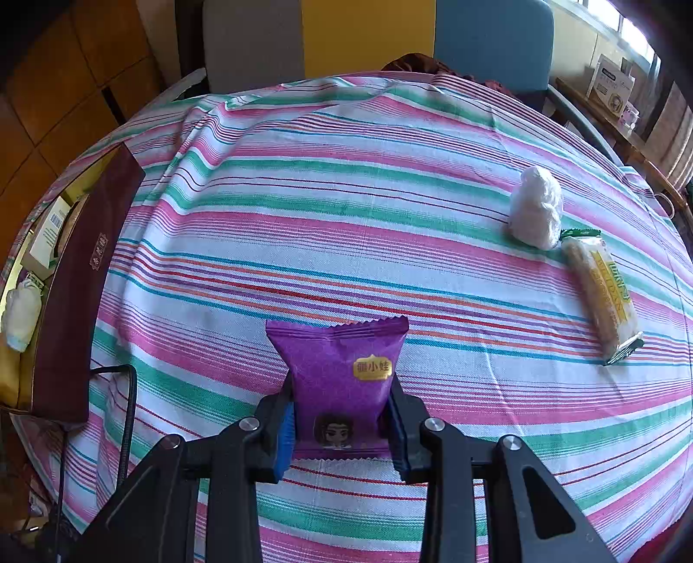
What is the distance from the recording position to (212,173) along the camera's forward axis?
0.664 ft

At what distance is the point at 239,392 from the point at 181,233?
0.422 feet

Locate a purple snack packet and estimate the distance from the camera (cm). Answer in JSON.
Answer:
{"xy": [340, 376], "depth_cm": 8.8}

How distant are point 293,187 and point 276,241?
52 millimetres

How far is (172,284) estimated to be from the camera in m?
0.149

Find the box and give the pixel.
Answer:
[78, 285]

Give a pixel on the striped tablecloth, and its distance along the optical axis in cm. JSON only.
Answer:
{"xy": [346, 216], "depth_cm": 16.7}

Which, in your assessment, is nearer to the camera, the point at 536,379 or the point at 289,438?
the point at 289,438

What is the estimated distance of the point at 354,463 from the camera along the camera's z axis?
4.19 inches

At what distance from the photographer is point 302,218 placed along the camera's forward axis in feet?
0.551

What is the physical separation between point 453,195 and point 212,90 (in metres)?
1.001

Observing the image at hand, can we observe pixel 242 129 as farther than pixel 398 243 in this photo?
Yes

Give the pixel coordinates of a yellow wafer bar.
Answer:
(602, 295)

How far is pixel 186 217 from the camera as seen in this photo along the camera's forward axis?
0.585 ft

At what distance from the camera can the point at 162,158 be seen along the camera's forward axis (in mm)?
227

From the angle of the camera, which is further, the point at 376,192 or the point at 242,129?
the point at 242,129

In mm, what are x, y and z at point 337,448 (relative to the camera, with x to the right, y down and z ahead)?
(-1, 54, 89)

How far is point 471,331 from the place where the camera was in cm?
13.2

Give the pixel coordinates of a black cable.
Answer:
[128, 415]

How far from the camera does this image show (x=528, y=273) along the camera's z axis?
0.147 m

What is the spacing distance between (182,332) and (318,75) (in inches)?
33.11

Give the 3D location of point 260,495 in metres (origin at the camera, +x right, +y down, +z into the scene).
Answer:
(-0.039, 0.092, 0.098)
